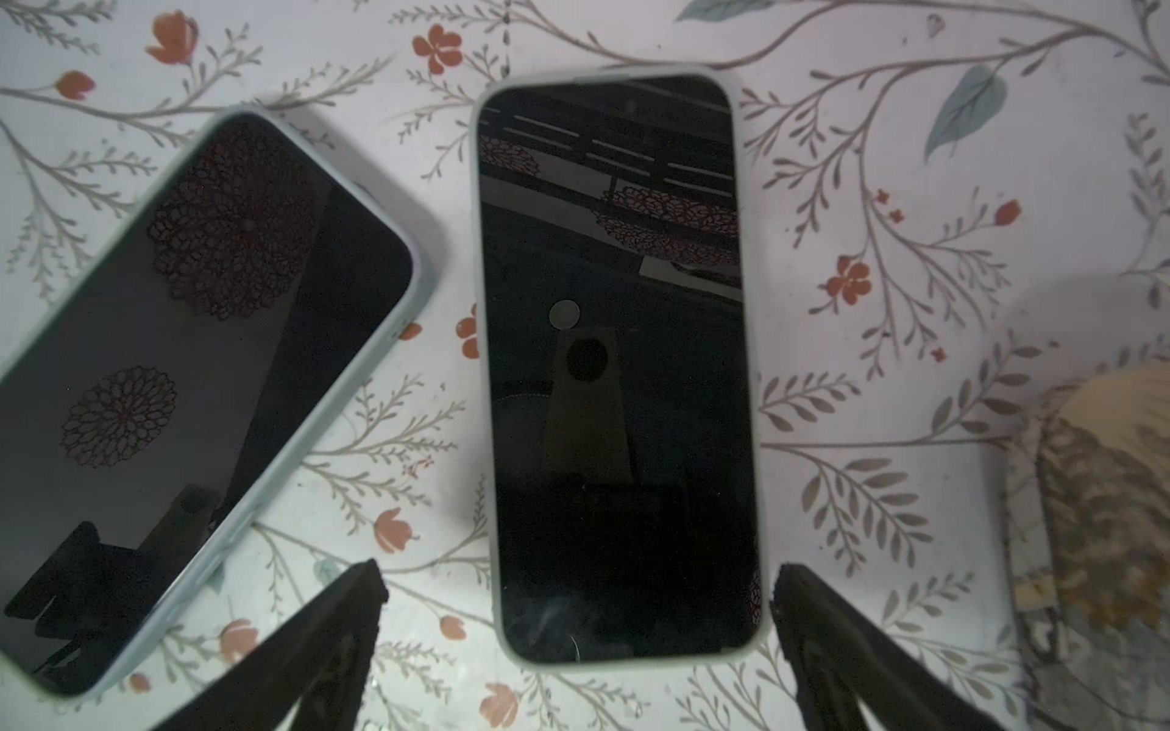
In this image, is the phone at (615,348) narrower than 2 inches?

No.

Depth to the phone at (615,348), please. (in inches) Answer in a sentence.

The phone at (615,348) lies at roughly 4.6 inches from the camera.

